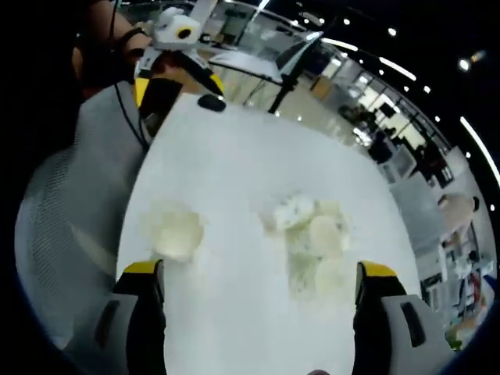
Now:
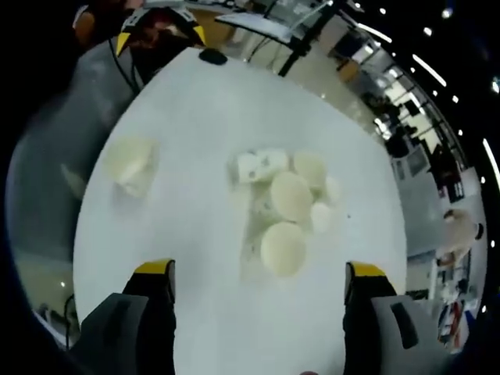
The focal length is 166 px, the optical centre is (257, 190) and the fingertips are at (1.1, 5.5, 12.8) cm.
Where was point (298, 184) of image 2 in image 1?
[327, 224]
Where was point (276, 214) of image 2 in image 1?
[316, 253]
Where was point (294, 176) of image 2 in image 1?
[323, 218]
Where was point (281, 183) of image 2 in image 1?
[316, 227]
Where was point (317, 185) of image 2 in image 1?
[339, 220]
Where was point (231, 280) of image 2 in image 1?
[286, 313]
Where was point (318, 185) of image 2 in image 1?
[339, 220]
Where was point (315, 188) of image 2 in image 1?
[338, 223]
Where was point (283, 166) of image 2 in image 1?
[311, 210]
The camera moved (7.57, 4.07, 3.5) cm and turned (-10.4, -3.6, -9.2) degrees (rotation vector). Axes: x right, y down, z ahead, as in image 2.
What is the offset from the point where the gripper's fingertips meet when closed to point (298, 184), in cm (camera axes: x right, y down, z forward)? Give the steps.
In image 1: (327, 224)
Lens distortion: too large to triangulate
Depth by eye ≈ 24.5 cm
Right of the camera ≈ 6.2 cm
Down from the camera ≈ -0.8 cm
Offset = (right, down, depth) - fingertips = (6.2, -0.8, 24.5) - (1.1, 5.5, 12.8) = (5.1, -6.3, 11.7) cm
Would the fingertips close on that exact spot? no
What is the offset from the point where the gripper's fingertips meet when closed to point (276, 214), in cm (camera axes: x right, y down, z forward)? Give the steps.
In image 1: (316, 253)
Lens distortion: too large to triangulate
Depth by eye ≈ 22.3 cm
Right of the camera = (x - centre x) · depth / focal length = (276 - 257) · 22.3 / 166 = 2.6 cm
Down from the camera = (y - centre y) · depth / focal length = (214 - 190) · 22.3 / 166 = 3.2 cm
Offset = (right, down, depth) - fingertips = (2.6, 3.2, 22.3) - (1.1, 5.5, 12.8) = (1.5, -2.3, 9.5) cm
Would the fingertips close on that exact spot? no
